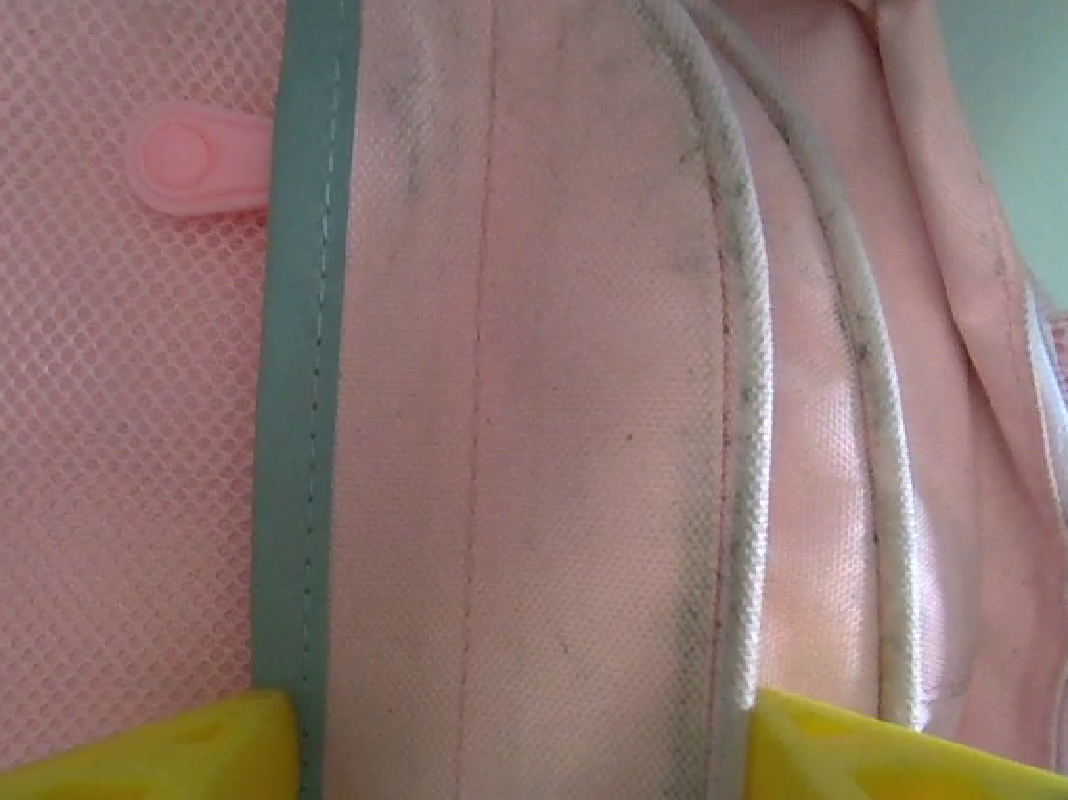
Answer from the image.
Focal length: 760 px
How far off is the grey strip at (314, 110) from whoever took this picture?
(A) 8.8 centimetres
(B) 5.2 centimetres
A
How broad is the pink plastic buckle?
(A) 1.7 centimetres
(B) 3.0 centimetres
A
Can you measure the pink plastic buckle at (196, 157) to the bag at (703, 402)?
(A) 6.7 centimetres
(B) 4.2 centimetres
A
